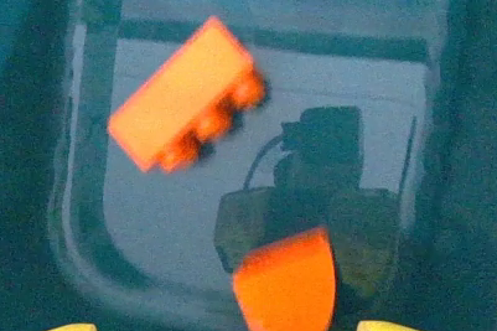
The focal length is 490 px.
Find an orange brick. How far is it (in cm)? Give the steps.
Pixel: (285, 296)
Opposite edges: (246, 322), (336, 288)
Apparent span = sqrt((336 - 246)**2 + (322 - 288)**2) = 96 px
Physical span ~ 3.0 cm
Distance = focal length * physical span / apparent span = 490 * 3.0 / 96 = 15.3 cm
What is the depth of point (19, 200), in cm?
18.1
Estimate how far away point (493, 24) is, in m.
0.14
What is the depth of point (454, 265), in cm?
13.4
